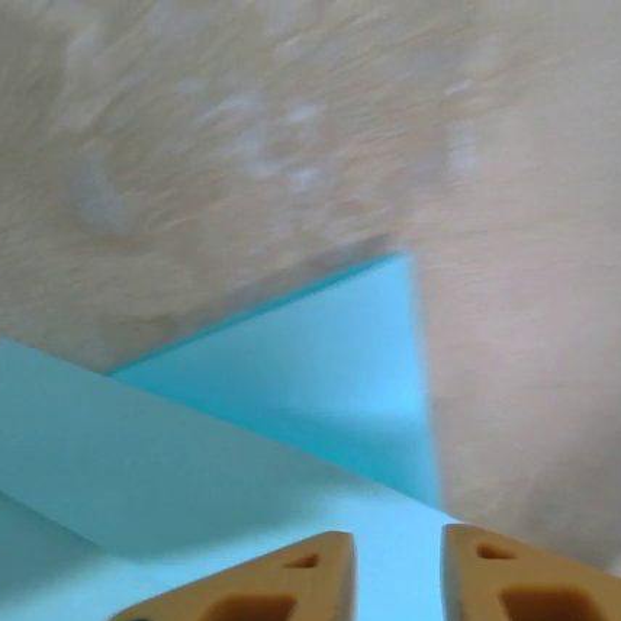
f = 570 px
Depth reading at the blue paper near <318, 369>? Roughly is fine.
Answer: 0.11 m
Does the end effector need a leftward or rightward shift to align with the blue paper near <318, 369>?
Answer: Left
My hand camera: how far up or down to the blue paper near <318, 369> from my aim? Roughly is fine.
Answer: Up by 0.02 m
